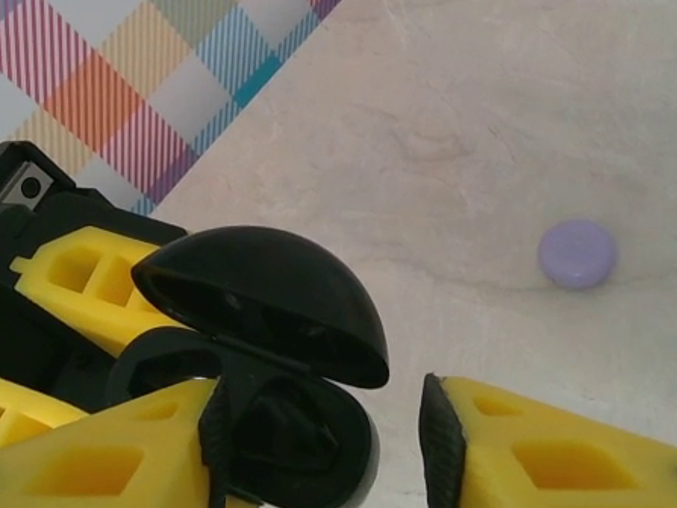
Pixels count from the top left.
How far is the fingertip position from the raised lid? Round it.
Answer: 0.02 m
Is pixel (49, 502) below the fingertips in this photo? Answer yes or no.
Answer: Yes
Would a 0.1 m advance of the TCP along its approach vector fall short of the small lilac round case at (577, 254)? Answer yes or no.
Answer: Yes
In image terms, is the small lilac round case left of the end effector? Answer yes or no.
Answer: No
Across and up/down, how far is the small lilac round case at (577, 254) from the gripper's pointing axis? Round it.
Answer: 0.18 m right, 0.15 m down
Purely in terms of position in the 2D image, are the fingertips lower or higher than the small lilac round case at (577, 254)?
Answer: Lower
